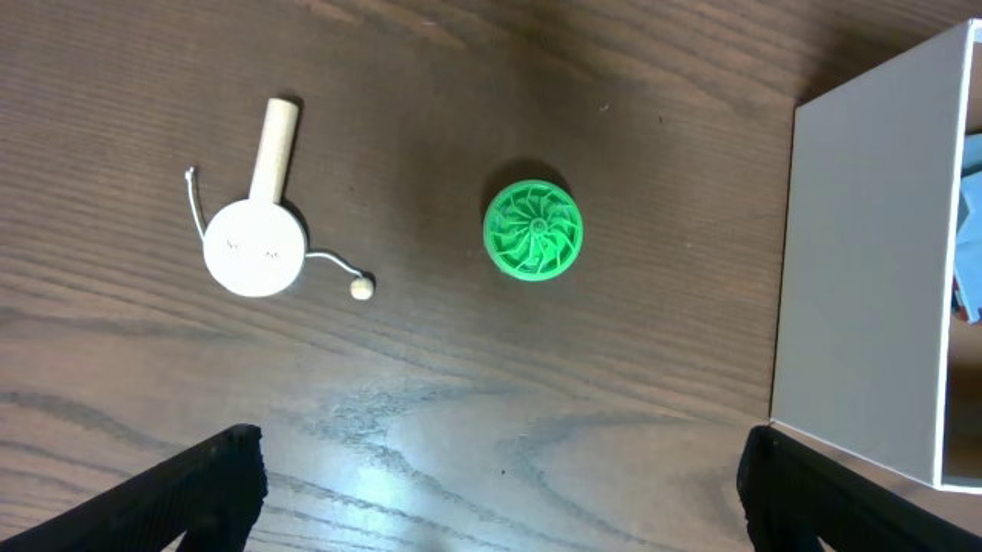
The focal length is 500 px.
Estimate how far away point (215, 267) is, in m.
0.255
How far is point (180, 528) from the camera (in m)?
0.072
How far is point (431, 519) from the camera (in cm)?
27.2
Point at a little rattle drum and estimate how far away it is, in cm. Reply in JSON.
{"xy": [253, 238], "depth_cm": 25.6}
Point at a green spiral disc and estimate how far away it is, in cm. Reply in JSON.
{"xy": [533, 223], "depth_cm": 25.1}
